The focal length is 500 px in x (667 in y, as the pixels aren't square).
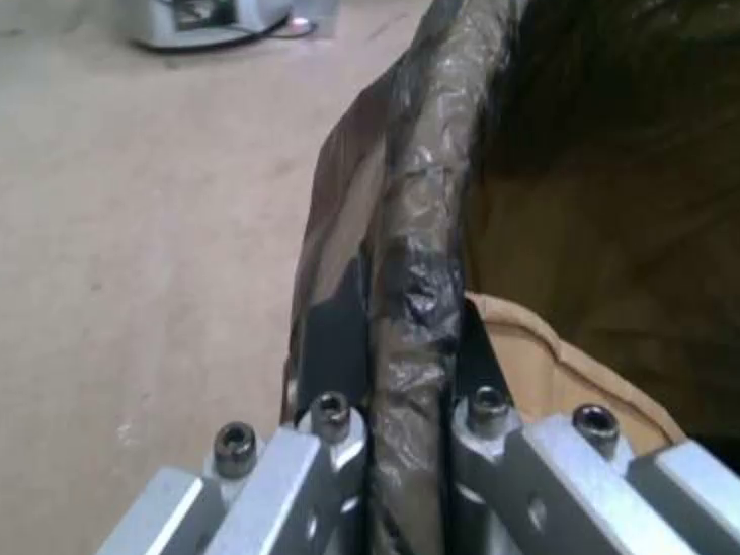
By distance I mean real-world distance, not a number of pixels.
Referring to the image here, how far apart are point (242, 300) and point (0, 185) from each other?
59.8 centimetres

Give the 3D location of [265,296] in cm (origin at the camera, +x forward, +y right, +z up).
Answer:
(78.6, -16.9, -2.3)

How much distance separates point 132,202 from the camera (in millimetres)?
927

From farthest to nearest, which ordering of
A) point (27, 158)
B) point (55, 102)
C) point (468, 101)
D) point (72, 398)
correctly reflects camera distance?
point (55, 102), point (27, 158), point (72, 398), point (468, 101)

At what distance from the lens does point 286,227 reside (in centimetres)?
89.2

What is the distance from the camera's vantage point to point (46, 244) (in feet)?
2.773

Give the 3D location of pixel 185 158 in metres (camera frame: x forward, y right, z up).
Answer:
(1.025, -0.394, 0.190)

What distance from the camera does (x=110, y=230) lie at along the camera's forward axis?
87.4cm

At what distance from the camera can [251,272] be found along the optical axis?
2.683 ft

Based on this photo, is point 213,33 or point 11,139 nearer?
point 11,139

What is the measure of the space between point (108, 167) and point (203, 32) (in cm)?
47.4

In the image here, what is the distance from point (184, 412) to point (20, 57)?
1.171m

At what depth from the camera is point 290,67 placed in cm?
130.2

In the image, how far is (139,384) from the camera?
2.204 ft

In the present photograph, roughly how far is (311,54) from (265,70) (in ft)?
0.463

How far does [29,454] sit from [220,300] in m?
0.299

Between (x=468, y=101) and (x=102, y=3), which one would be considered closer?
(x=468, y=101)

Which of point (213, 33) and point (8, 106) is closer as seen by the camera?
point (8, 106)

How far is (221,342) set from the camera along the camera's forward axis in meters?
0.723

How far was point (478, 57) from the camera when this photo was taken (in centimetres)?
13.6

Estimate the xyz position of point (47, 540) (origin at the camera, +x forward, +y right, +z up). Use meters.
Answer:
(0.537, -0.370, -0.226)

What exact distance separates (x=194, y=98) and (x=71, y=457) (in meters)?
0.771

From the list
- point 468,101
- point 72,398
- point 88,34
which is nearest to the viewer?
point 468,101
